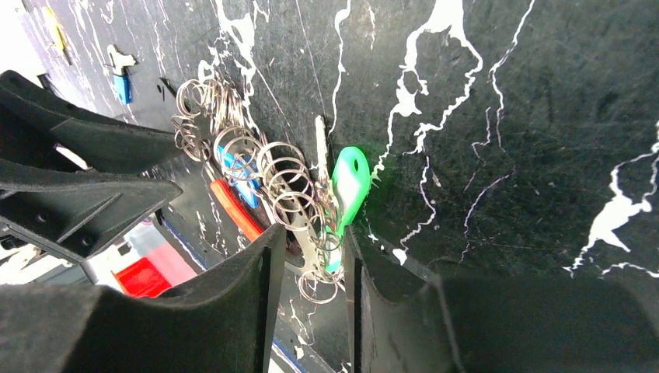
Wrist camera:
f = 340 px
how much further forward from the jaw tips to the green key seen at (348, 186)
1.0 centimeters

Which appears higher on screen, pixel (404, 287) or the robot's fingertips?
the robot's fingertips

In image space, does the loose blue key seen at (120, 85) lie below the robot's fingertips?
no

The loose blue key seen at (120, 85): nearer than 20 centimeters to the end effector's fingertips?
no

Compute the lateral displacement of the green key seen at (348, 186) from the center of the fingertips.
right: 1.6 centimeters

